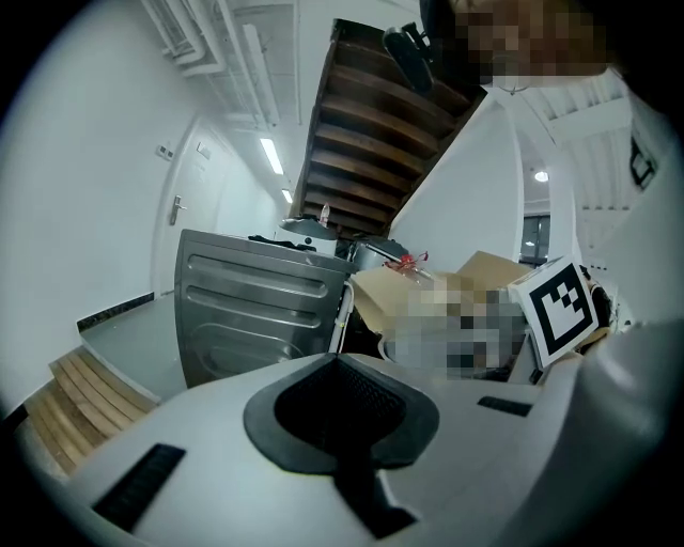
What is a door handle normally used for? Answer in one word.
Opening
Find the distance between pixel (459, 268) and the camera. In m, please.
1.11
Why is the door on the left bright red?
The door on the left isn't red; it is white.
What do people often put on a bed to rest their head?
A pillow
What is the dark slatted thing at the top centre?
It is a staircase seen from below.
